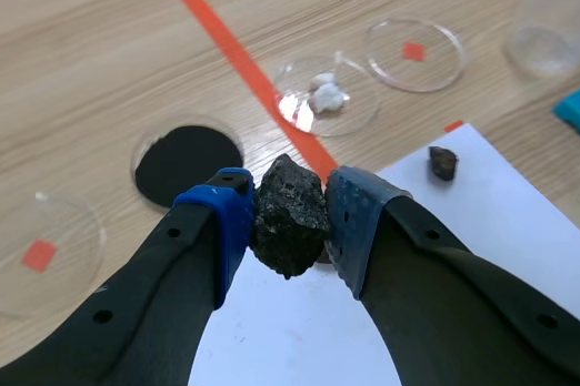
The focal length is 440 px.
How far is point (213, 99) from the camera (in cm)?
37.7
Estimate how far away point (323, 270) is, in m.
0.301
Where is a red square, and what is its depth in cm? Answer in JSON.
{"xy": [38, 253], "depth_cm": 31.0}
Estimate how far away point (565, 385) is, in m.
0.062
